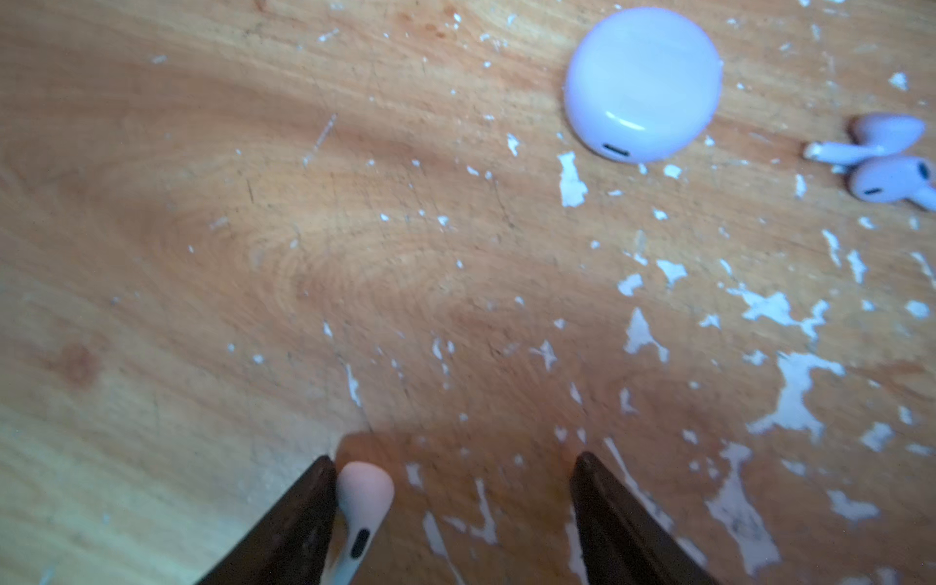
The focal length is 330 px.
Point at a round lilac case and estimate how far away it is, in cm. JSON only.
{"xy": [645, 68], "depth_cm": 10.5}
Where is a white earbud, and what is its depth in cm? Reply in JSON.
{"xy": [365, 484], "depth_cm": 9.4}
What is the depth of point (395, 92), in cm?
12.6
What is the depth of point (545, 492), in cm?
9.8
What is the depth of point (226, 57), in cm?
13.0
